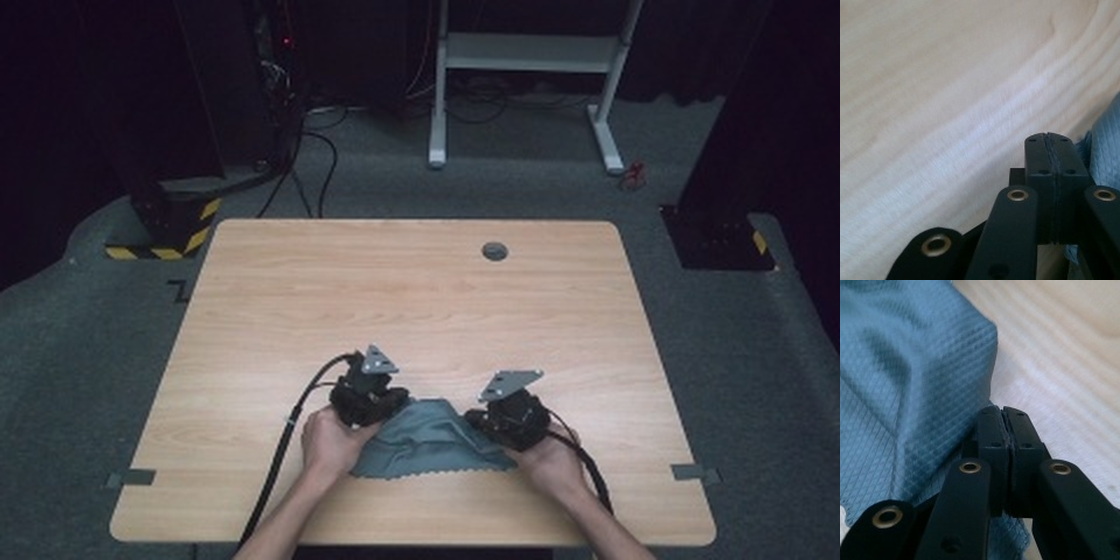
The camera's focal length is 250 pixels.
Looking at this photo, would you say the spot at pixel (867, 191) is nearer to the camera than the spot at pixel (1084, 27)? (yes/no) Yes.
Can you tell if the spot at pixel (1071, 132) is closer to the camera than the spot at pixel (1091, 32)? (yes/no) Yes.
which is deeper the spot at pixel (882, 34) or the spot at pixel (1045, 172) The spot at pixel (882, 34).
